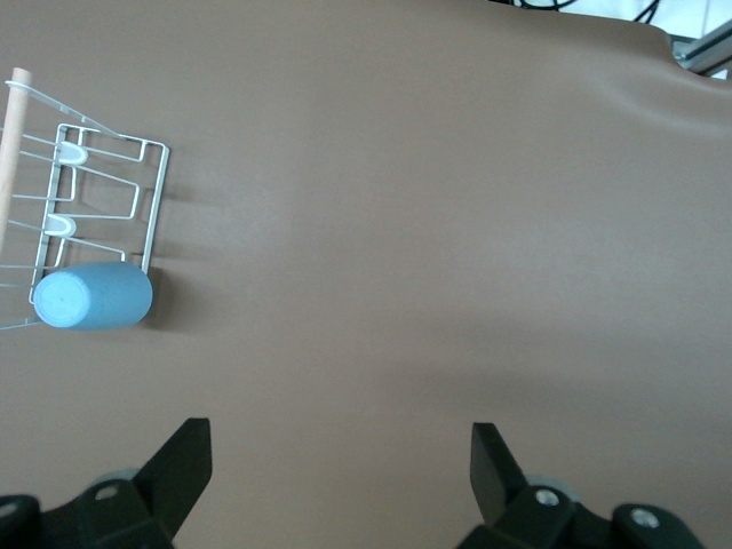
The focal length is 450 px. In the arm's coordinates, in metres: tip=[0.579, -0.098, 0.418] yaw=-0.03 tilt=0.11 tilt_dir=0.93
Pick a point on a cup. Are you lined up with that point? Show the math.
Cup: at (95, 297)
Where the gripper would land: (343, 327)
Gap right in the image ≈ -0.233 m
Gap up in the image ≈ 0.050 m
Image right, in the arm's axes = (cos(yaw), sin(yaw)) = (cos(-0.03), sin(-0.03)) = (1.000, -0.030)
Image up, in the arm's axes = (-sin(yaw), cos(yaw)) = (0.030, 1.000)
Move = gap right * image right + gap up * image up = -0.233 * (1.000, -0.030) + 0.050 * (0.030, 1.000) = (-0.232, 0.057) m
Goal = tip + move = (0.579, -0.098) + (-0.232, 0.057) = (0.347, -0.041) m
Length of the move = sqrt((-0.232)^2 + 0.057^2) = 0.239 m
Lined up (within 0.02 m)? 0.239 >= 0.02, so no
